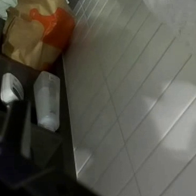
[request] What's the depth to the surface at (144, 44)? Tell me briefly.
[reply] 76.9 cm, roughly.
[request] What's the z-distance of the paper bag seen at (38, 28) from the camera? Answer in a sentence.
[reply] That's 108.9 cm.
[request] What distance is the surface at (62, 157) from the camera at? Tell me briefly.
[reply] About 84.2 cm from the camera.
[request] Which is at less depth: the surface at (173, 104) or the surface at (30, 185)? Tell me briefly.
[reply] Looks like the surface at (30, 185).
[request] Need depth of the surface at (39, 55) from the camera. Answer in a sentence.
[reply] It's roughly 110.3 cm from the lens.
[request] quick q: the surface at (112, 61) farther from cam than the surface at (153, 57)? (yes/no)
[reply] Yes
